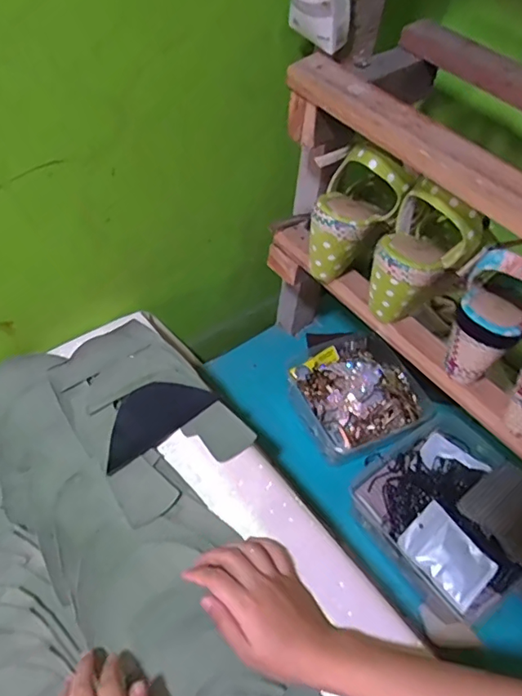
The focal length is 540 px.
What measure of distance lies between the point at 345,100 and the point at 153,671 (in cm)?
51.8

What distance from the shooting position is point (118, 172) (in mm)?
534

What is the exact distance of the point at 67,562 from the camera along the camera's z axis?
0.492 m

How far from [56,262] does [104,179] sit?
0.100 m

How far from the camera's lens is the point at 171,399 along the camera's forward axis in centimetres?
59.9

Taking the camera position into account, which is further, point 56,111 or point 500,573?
point 500,573

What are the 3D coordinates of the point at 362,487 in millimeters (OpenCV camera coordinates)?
(123, 169, 654)

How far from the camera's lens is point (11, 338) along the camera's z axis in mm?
594

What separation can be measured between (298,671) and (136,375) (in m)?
0.342

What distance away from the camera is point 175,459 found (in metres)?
0.573

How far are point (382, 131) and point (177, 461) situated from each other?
1.235 ft

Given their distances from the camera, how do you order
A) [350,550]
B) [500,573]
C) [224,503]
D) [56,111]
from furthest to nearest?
[350,550] → [500,573] → [224,503] → [56,111]

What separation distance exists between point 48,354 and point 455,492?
51.2 cm

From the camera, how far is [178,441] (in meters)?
0.581

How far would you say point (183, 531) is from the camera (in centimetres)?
53.0

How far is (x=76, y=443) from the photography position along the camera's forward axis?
57.1 cm

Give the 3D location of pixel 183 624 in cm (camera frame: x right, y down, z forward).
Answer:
(-6.8, 24.4, 47.5)

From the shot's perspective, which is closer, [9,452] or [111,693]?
[111,693]

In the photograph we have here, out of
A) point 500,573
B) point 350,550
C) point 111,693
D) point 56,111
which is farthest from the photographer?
point 350,550

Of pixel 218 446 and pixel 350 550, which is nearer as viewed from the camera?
pixel 218 446

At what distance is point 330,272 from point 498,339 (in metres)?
0.195

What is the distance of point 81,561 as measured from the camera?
494 mm

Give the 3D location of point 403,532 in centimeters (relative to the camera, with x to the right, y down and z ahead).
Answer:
(16.4, 21.2, 62.0)
